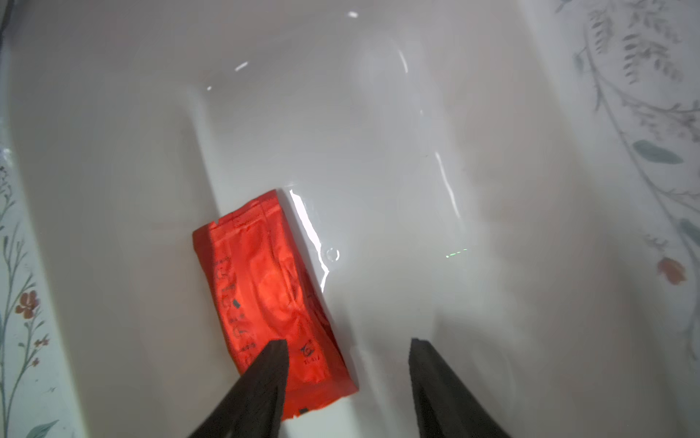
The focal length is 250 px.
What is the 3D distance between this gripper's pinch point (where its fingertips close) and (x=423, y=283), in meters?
0.071

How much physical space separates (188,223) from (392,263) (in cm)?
12.4

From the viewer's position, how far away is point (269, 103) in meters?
0.167

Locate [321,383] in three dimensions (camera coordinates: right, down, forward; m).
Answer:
(-0.014, 0.086, 0.134)

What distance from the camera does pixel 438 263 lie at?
0.150 meters

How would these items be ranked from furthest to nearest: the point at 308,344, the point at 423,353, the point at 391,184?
the point at 391,184 > the point at 308,344 > the point at 423,353

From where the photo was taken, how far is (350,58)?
16.7cm

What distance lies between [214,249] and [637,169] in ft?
0.931

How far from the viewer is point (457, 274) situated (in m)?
0.149

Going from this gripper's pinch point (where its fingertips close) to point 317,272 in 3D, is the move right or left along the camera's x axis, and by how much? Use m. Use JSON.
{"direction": "left", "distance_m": 0.019}

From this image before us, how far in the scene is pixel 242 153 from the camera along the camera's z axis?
0.162 m

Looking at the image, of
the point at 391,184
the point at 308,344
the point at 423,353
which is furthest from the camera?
the point at 391,184

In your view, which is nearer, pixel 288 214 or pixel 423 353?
pixel 423 353

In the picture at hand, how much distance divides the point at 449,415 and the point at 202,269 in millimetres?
140

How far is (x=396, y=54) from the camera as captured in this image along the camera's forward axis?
0.539 feet

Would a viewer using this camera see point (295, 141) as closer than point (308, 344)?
No

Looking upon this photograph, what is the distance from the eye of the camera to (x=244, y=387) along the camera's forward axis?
0.071 m

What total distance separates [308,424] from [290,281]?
7.8 cm

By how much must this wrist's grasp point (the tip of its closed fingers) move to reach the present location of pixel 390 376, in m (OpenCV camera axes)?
(0.025, 0.038, 0.048)

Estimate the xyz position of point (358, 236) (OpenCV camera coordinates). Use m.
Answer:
(0.007, 0.012, 0.153)

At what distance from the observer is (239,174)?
0.527 ft

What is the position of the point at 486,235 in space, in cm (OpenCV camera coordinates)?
(8.6, 1.2, 15.1)

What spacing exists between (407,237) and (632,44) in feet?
0.772

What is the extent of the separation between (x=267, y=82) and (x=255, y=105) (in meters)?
0.017

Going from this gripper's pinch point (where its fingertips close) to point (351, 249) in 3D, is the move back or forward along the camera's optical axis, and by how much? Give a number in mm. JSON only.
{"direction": "forward", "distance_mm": 57}

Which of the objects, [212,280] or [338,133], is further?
[338,133]

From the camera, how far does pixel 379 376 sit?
14.4cm
